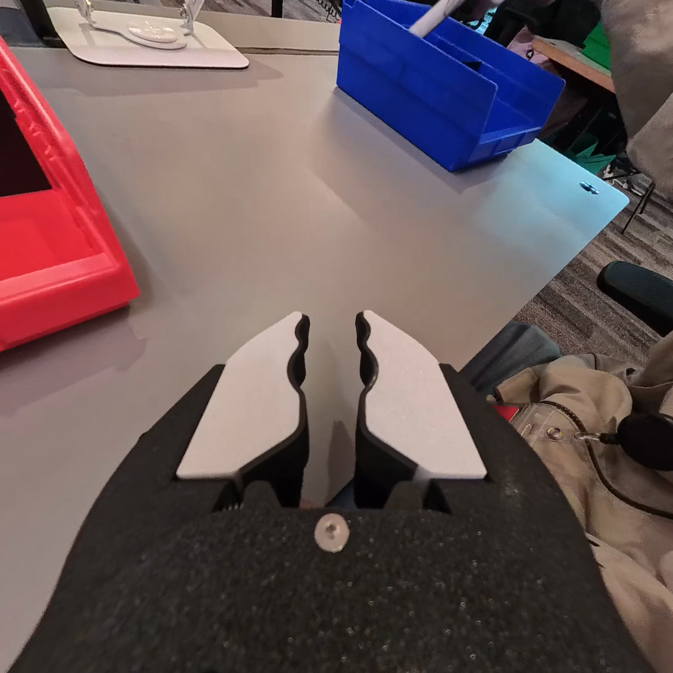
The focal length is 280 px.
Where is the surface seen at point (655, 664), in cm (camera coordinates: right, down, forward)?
(16.7, 17.1, 14.8)

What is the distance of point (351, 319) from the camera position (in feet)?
0.748

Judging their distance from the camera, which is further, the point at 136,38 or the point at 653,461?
the point at 136,38

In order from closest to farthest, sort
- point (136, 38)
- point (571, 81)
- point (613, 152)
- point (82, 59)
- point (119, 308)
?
point (119, 308), point (82, 59), point (136, 38), point (571, 81), point (613, 152)

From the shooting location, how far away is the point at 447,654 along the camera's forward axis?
3.7cm

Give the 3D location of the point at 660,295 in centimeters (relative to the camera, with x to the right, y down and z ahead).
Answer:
(36.6, -4.7, 31.9)

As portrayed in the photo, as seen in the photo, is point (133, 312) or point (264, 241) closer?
point (133, 312)

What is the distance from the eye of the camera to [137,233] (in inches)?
8.84

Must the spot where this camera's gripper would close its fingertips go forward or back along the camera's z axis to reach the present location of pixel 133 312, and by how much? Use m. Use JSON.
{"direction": "forward", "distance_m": 0.046}

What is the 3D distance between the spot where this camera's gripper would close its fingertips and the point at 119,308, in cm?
15.0

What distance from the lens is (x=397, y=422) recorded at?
74mm

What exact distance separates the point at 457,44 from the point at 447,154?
268mm

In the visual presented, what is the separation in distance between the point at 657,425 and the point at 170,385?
13.24 inches

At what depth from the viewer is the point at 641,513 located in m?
0.201

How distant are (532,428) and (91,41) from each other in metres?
0.669

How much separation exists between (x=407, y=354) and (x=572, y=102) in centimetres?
220.1

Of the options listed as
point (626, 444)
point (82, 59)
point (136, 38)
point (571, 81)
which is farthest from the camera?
point (571, 81)

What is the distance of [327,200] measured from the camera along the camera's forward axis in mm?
305

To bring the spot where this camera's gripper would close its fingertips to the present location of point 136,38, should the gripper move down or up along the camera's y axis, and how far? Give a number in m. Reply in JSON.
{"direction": "up", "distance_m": 0.393}

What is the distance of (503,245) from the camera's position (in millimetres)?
336

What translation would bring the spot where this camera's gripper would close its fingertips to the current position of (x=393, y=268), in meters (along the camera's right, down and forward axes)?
(0.056, -0.055, 0.129)

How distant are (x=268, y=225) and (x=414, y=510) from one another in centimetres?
26.2

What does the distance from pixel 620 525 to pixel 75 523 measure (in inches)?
13.02

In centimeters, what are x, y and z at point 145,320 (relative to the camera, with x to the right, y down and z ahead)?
(-12.8, -1.1, 18.9)

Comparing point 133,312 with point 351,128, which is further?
point 351,128

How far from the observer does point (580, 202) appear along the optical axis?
0.453m

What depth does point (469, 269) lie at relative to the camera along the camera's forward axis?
11.70 inches
